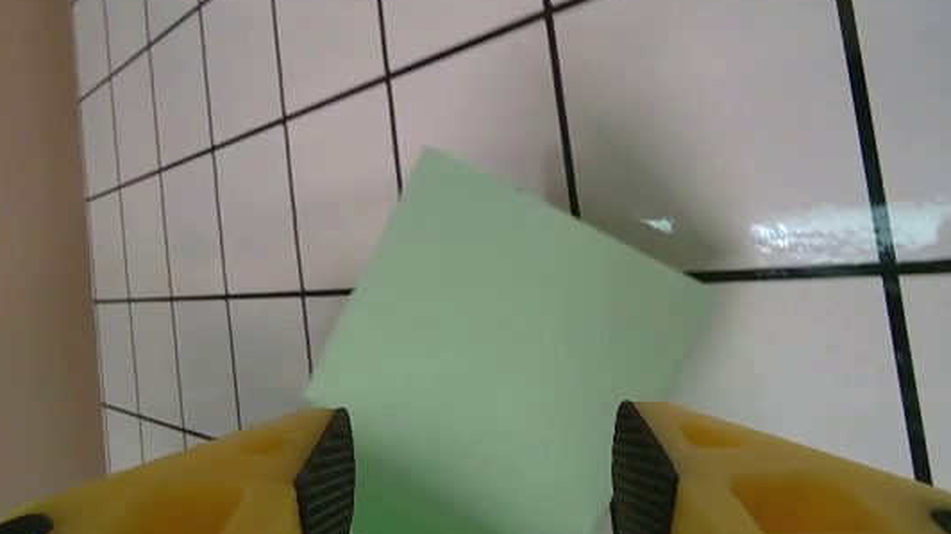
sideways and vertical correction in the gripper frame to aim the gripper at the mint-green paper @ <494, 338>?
right 0.2 inches; down 2.2 inches

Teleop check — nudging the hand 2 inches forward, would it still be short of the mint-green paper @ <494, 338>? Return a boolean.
true

